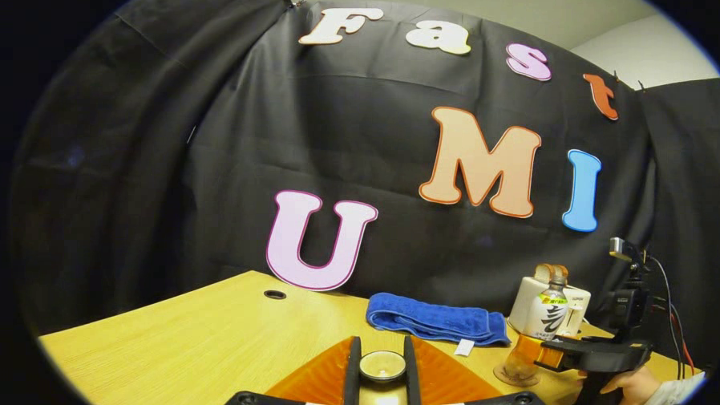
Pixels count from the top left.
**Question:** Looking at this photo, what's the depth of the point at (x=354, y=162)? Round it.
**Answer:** 71 cm

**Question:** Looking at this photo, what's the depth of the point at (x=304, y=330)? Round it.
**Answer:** 40 cm

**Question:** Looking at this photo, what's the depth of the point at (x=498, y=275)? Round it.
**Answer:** 61 cm

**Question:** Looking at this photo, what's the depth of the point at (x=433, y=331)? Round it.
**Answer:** 44 cm

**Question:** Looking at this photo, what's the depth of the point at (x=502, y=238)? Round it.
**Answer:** 62 cm

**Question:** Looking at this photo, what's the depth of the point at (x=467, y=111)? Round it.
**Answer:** 69 cm

